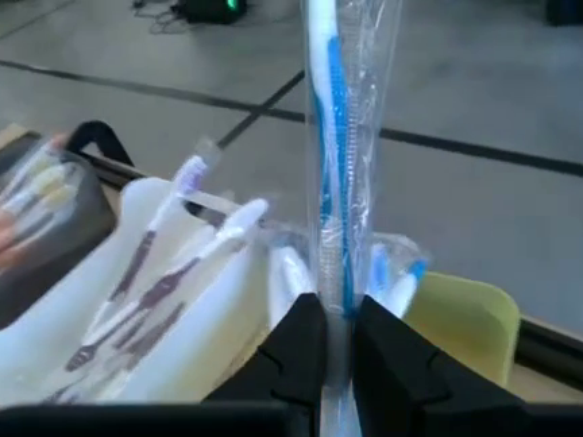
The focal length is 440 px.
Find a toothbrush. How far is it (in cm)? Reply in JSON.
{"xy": [192, 173], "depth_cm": 32.0}
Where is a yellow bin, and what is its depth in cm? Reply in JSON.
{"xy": [464, 314], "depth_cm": 26.6}
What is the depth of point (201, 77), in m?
2.66
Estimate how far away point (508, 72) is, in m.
2.00
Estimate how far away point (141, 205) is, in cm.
34.4
